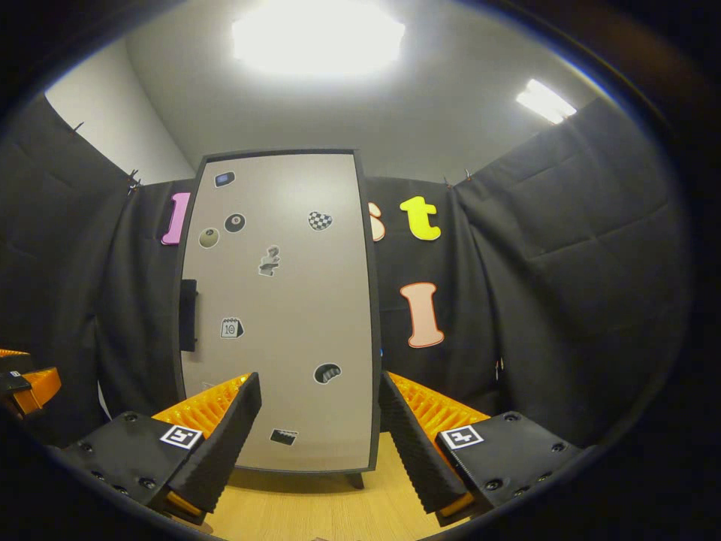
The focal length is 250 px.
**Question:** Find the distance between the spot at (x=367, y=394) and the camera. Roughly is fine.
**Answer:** 0.38 metres

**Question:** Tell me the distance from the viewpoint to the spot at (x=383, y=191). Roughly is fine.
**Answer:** 1.19 metres

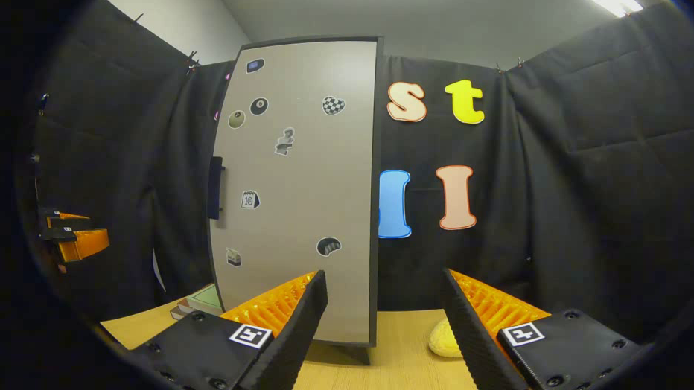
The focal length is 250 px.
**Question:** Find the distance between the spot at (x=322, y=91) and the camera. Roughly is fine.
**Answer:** 0.41 metres

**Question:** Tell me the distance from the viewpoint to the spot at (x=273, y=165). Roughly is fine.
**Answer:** 0.43 metres

